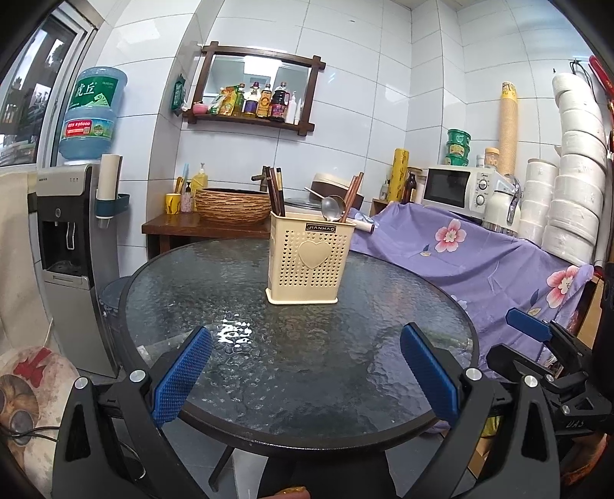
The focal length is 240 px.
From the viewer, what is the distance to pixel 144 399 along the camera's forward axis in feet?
0.19

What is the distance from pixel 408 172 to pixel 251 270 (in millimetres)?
1232

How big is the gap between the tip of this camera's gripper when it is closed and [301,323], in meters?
0.26

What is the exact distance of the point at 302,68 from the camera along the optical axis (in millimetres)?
1138

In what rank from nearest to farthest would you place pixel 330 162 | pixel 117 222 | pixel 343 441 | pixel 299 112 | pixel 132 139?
pixel 343 441, pixel 132 139, pixel 117 222, pixel 299 112, pixel 330 162

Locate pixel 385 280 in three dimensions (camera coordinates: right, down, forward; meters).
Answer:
(0.218, 0.060, 0.625)

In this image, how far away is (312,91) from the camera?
46.62 inches

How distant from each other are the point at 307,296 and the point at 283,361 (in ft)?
0.55

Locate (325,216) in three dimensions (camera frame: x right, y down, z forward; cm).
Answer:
(3.4, -7.9, 43.4)

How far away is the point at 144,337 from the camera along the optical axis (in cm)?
25.4

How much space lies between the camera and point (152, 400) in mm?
60

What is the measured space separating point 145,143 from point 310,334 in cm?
101.3

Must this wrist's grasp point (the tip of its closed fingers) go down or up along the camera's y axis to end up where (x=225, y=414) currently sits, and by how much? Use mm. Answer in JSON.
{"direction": "down", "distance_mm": 118}

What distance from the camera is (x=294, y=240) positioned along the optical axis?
0.39 meters

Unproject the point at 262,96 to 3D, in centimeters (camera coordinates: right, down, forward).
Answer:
(-25.2, -92.3, 108.7)

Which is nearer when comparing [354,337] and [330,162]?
[354,337]

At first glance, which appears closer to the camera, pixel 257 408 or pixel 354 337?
pixel 257 408

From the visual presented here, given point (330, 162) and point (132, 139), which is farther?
point (330, 162)

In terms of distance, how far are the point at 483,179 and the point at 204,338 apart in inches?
45.73

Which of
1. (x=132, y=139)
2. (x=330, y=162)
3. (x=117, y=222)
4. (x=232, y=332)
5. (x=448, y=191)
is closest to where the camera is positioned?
(x=232, y=332)

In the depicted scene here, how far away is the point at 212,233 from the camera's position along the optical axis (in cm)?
90.5

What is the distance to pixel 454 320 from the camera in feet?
1.43

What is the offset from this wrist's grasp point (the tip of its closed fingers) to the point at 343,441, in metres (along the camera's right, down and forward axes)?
(0.034, 0.136, 0.040)

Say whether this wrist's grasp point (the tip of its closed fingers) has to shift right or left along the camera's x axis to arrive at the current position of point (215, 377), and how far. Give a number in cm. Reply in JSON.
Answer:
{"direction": "left", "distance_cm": 10.4}

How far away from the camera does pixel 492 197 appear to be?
71.1 centimetres

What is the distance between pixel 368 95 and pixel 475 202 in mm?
1030

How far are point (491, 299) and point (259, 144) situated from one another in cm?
137.9
